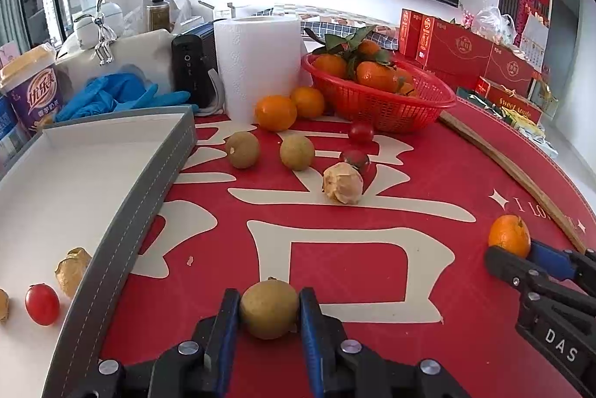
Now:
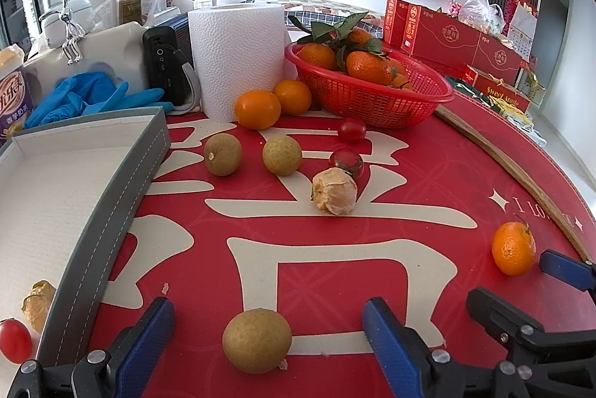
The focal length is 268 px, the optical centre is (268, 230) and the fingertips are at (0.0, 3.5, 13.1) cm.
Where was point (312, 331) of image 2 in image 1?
[320, 300]
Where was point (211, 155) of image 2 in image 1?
[232, 149]
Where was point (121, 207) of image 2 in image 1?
[153, 193]
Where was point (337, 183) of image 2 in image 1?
[345, 174]
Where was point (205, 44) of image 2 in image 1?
[229, 52]
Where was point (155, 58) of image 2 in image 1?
[183, 63]
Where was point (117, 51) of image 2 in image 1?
[148, 55]
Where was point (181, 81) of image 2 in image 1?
[206, 85]
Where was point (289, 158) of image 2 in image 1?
[303, 155]
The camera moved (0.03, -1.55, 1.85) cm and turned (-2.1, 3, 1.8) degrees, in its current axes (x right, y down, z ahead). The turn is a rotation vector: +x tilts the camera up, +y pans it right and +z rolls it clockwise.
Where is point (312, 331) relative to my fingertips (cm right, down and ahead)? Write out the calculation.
Same point in image 1: (320, 300)
Lens distortion: small
Corrected for the turn = (320, 300) rotated by (2.1, -3, -1.8) degrees = (307, 288)
Shift in y = 288 - 331 = -43 px
Pixels from centre = 288 - 230 = 58 px
Depth = (focal length * move down - pixels from centre * move ahead) / shift = (268 * (-1.55) - 58 * 1.85) / (-43) = (-415.4 - 107.3) / (-43) = -522.7 / (-43) = 12.2 cm
Right of the camera ~ 2.1 cm
Down from the camera ~ 4.8 cm
Offset = (right, down, depth) - fingertips = (2.1, 4.8, 12.2) - (0.0, 3.5, 13.1) = (2.1, 1.3, -0.9) cm
If I closed now, would that point be between the fingertips? maybe
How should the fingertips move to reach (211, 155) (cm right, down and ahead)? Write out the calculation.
Same point in image 1: (232, 149)
Lens distortion: small
Corrected for the turn = (232, 149) rotated by (2.1, -3, -1.8) degrees = (214, 139)
Shift in y = 139 - 155 = -16 px
Pixels from centre = 139 - 230 = -91 px
Depth = (focal length * move down - pixels from centre * move ahead) / shift = (268 * (-1.55) - (-91) * 1.85) / (-16) = (-415.4 - (-168.35)) / (-16) = -247.05 / (-16) = 15.4 cm
Right of the camera ~ -3.4 cm
Down from the camera ~ -4.5 cm
Offset = (right, down, depth) - fingertips = (-3.4, -4.5, 15.4) - (0.0, 3.5, 13.1) = (-3.4, -8.0, 2.3) cm
If I closed now, would that point be between the fingertips? no
